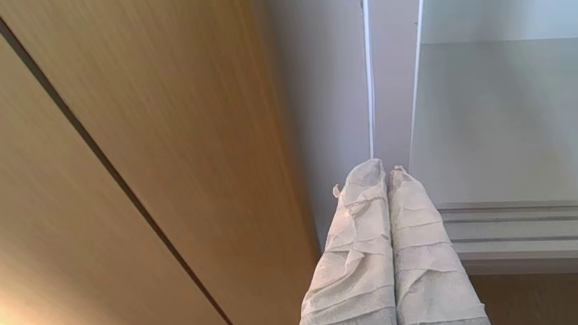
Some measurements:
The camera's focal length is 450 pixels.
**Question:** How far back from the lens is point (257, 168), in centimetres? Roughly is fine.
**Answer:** I'd say 36 cm.

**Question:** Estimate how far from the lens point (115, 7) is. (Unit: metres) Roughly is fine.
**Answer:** Approximately 0.26 m.

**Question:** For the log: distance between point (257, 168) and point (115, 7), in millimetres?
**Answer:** Somewhere around 147 mm.

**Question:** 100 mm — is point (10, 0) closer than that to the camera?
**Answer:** no

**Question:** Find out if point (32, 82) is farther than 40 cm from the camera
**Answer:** no

